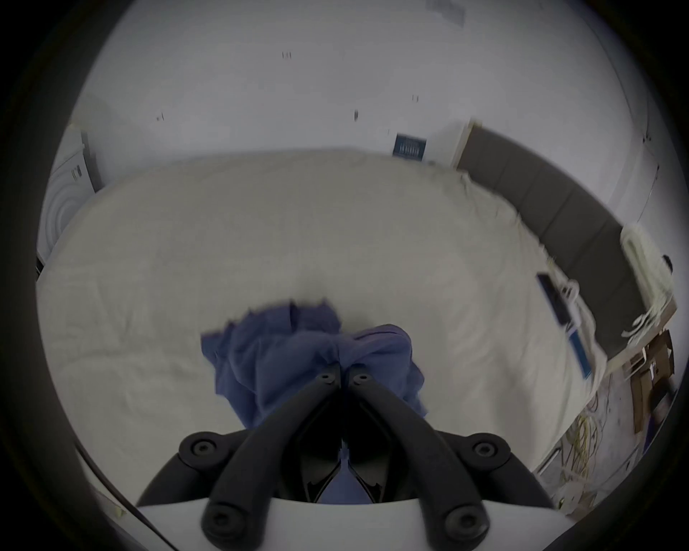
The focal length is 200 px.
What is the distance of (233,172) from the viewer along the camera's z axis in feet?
1.663

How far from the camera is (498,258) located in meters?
0.393

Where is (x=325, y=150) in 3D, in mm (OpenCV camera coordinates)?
(-83, -517, 732)

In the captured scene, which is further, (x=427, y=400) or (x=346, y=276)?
(x=346, y=276)

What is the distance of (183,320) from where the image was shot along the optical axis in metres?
0.211

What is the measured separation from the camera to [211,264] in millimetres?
276

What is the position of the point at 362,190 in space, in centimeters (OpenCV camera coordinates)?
(4.4, -22.3, 49.8)

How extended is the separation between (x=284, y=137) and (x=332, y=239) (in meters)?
0.764

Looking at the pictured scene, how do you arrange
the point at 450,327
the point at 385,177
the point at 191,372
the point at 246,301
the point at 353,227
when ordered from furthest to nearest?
the point at 385,177 → the point at 353,227 → the point at 450,327 → the point at 246,301 → the point at 191,372

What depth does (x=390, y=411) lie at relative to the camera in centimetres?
6.5

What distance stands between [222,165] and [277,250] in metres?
0.522

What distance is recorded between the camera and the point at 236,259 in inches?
11.39

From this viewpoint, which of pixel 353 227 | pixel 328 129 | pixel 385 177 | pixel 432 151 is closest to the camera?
pixel 353 227

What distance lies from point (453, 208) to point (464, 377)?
1.525 ft

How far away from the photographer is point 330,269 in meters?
0.307

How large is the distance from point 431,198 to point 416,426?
0.595 meters

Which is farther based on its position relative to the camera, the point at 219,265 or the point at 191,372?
the point at 219,265

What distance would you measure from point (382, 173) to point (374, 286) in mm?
481

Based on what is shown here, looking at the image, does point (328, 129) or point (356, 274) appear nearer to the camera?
point (356, 274)

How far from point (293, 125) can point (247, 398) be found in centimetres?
100.3

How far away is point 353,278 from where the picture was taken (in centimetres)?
30.2

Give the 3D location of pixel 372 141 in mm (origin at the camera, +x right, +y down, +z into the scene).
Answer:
(132, -662, 854)

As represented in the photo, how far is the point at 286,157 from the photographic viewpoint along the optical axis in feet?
2.050
